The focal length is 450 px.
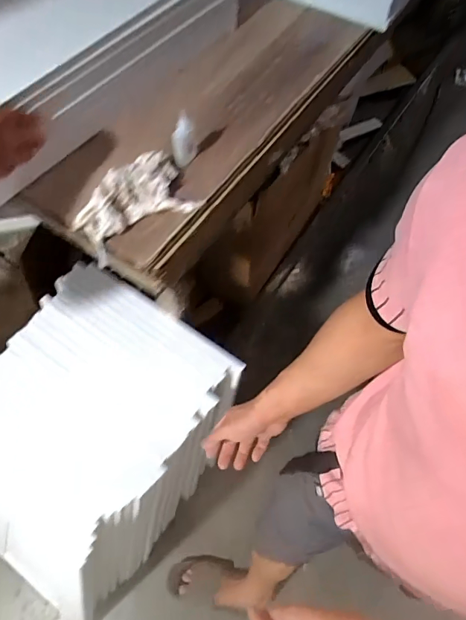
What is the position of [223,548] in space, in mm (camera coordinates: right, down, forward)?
(-28, 728, 1373)

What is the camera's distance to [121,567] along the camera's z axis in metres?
1.270

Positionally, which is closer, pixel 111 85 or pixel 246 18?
pixel 111 85

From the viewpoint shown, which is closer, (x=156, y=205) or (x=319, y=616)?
(x=319, y=616)

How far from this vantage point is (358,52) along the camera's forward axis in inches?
45.23

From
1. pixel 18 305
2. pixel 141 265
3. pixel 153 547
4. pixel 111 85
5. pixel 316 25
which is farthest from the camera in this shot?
pixel 18 305

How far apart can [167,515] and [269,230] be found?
0.920 meters

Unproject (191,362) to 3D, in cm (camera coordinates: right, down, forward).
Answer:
(-8.5, 10.8, 93.0)

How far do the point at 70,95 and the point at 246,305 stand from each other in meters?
1.060

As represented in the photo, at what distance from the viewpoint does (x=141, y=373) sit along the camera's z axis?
0.959 metres

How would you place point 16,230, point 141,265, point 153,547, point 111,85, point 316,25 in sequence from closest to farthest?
point 141,265 → point 111,85 → point 316,25 → point 153,547 → point 16,230

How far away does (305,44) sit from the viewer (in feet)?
3.671

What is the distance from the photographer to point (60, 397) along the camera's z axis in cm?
94.3

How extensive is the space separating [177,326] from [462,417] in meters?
0.660

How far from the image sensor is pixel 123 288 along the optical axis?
3.038 feet

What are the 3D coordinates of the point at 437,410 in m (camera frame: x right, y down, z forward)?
(0.150, 0.074, 0.331)

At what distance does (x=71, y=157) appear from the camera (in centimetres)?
82.8

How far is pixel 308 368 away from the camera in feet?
1.966

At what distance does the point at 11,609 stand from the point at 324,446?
1.192 metres

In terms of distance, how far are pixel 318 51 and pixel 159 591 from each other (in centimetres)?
152.6

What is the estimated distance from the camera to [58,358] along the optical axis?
0.918m

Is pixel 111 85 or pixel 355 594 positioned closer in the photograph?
pixel 111 85

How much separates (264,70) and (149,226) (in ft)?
1.826
